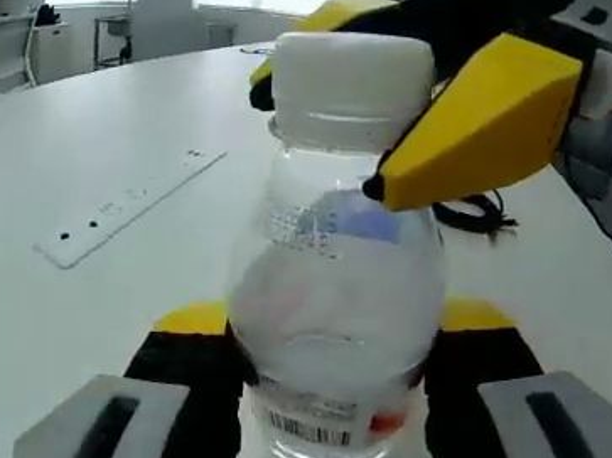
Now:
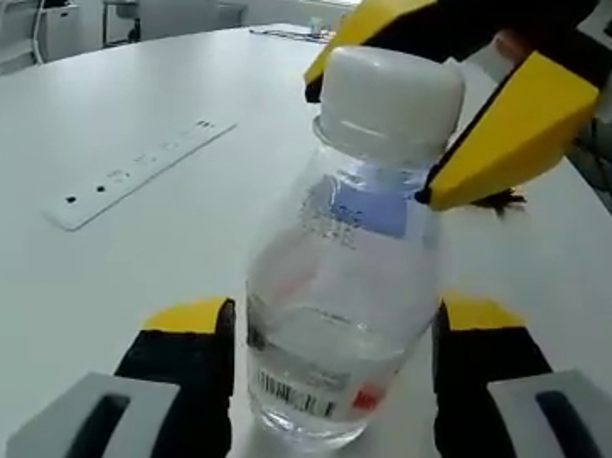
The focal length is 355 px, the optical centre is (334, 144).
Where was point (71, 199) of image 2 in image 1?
[65, 235]
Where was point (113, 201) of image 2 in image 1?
[106, 237]
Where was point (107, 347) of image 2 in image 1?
hidden
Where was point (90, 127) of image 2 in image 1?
[81, 156]
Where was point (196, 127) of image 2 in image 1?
[186, 156]
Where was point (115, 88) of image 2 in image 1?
[106, 114]
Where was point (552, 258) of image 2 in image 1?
[545, 281]
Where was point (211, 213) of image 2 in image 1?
[204, 247]
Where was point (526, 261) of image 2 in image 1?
[519, 286]
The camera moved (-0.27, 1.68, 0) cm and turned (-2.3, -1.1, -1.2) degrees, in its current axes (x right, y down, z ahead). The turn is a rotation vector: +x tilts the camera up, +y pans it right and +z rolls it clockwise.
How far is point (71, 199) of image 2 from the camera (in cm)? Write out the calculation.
Same point in image 1: (65, 235)
Lens distortion: too large to triangulate
Depth by eye ≈ 25.8 cm
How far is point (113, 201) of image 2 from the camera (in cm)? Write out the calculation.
Same point in image 1: (106, 237)
Lens distortion: too large to triangulate
Depth by eye ≈ 27.4 cm
